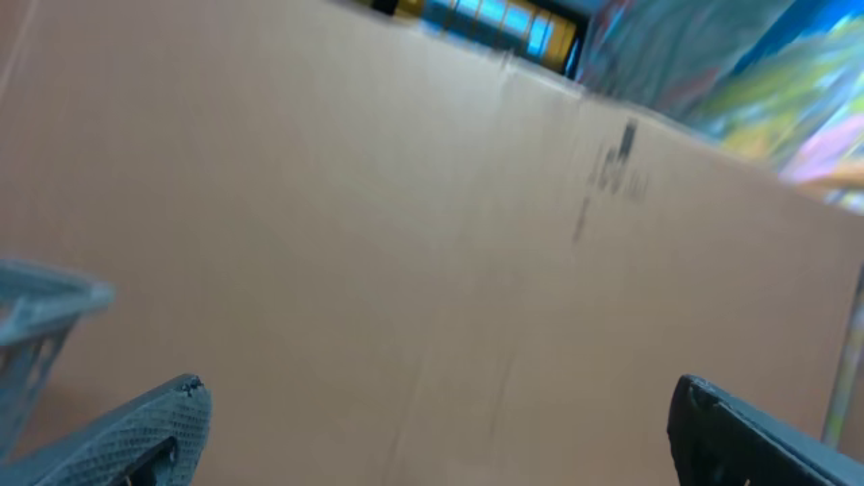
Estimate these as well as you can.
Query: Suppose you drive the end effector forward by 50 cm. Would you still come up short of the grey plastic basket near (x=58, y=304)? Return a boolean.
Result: false
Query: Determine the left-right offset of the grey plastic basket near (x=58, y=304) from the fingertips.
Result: left by 29.5 cm
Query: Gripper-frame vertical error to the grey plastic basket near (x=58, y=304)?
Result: down by 12.1 cm
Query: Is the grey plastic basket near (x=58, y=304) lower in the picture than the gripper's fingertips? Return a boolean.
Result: false
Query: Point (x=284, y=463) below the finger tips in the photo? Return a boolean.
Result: true
